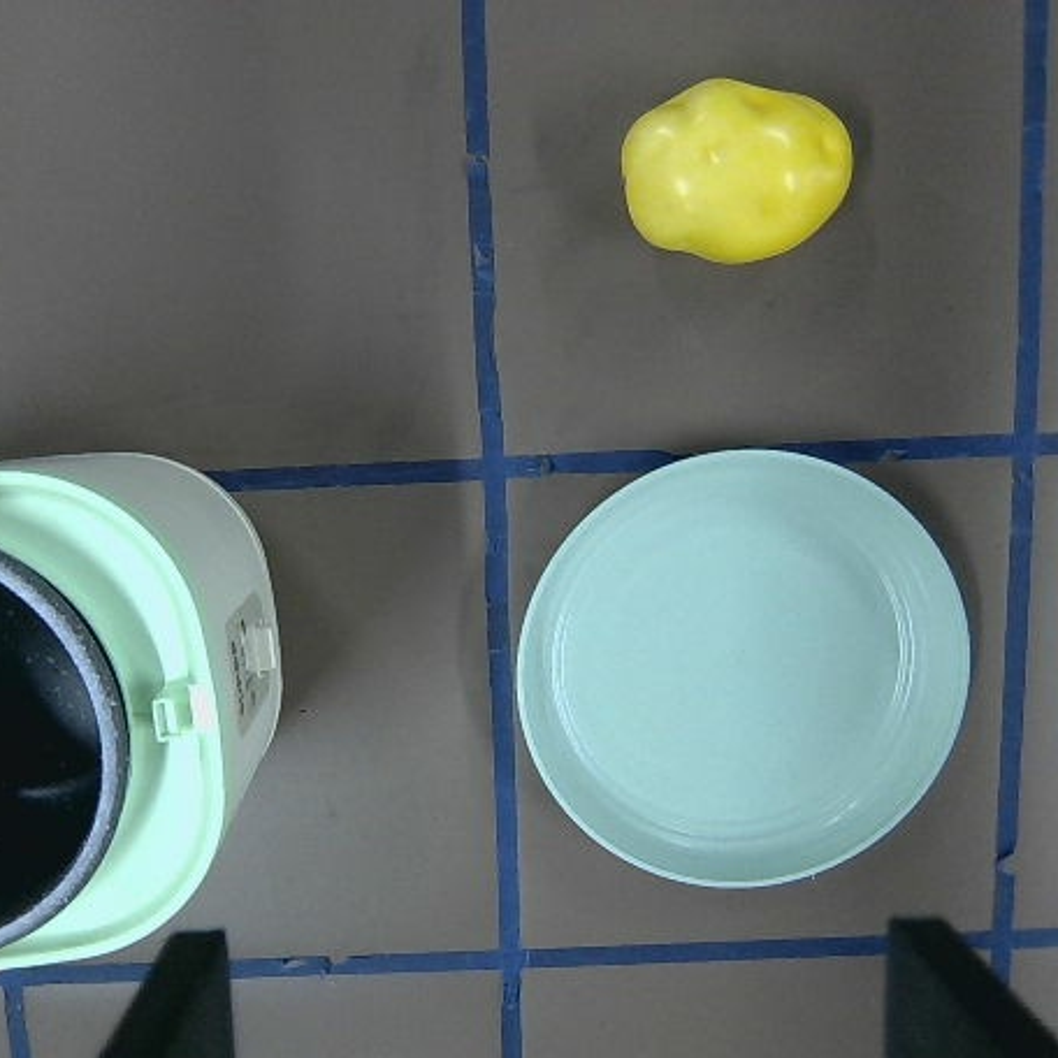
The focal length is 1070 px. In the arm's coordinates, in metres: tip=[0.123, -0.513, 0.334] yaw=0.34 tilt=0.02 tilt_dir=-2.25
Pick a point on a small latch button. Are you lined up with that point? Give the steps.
Small latch button: at (251, 660)
Where the gripper would land: (515, 604)
Offset right in the picture ≈ -0.099 m
Offset up in the picture ≈ -0.003 m
Picture right, in the arm's axes = (cos(yaw), sin(yaw)) = (cos(0.34), sin(0.34)) = (0.943, 0.333)
Picture up, in the arm's axes = (-sin(yaw), cos(yaw)) = (-0.333, 0.943)
Move = offset right × picture right + offset up × picture up = -0.099 × (0.943, 0.333) + (-0.003) × (-0.333, 0.943) = (-0.092, -0.036) m
Target = tip + move = (0.123, -0.513) + (-0.092, -0.036) = (0.031, -0.549) m
Length of the move = √((-0.092)² + (-0.036)²) = 0.099 m
Lined up (within 0.02 m)? 0.099 ≥ 0.02, so no
